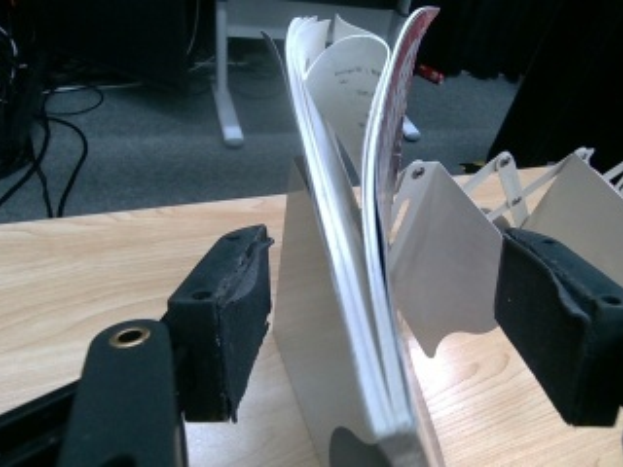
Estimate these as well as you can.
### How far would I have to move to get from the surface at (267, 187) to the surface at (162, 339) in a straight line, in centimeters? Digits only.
139.7

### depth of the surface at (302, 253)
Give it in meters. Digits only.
0.236

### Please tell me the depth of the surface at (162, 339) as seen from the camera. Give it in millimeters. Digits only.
67

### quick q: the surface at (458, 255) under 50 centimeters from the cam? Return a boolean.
true

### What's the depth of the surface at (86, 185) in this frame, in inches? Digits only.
52.7

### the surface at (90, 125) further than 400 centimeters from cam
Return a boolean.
false

